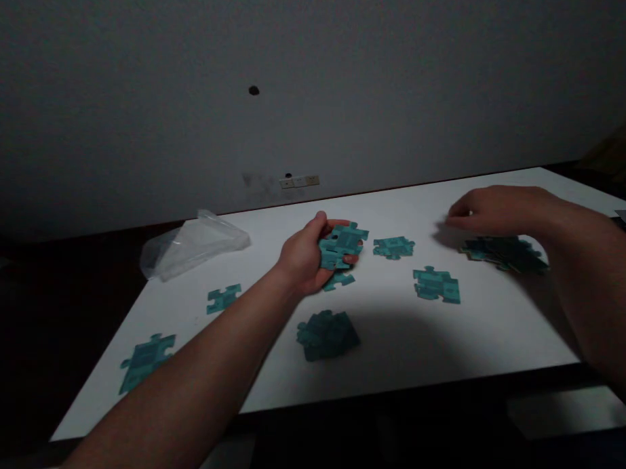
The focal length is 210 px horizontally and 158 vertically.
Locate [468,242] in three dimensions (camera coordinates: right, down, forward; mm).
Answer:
(251, 17, 322)

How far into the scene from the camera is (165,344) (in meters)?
0.300

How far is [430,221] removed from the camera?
15.25 inches

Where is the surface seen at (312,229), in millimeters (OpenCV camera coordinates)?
(-1, -8, 269)

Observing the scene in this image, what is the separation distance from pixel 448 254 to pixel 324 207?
0.277 metres

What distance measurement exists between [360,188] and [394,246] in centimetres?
119.0

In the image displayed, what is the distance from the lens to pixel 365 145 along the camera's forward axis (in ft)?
4.059

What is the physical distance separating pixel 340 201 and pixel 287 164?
0.931 m

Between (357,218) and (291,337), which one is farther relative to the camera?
(357,218)

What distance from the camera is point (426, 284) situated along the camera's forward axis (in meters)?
0.292

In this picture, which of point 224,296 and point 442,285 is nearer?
point 442,285

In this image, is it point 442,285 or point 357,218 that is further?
point 357,218

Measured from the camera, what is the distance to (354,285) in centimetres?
31.6

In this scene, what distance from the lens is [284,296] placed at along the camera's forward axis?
0.254 meters

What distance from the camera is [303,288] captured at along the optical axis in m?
0.265

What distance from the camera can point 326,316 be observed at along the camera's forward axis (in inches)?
11.05

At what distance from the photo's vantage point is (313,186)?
1.408 metres

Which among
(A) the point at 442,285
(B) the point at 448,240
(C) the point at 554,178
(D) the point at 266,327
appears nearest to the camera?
(D) the point at 266,327

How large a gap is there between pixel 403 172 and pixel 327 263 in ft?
4.511

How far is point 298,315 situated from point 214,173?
1.291m

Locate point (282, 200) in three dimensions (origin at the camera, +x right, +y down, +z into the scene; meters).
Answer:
(-0.207, -0.311, 1.446)

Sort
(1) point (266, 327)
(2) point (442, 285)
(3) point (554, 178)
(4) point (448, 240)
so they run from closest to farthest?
(1) point (266, 327)
(2) point (442, 285)
(4) point (448, 240)
(3) point (554, 178)

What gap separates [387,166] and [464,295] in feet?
4.243
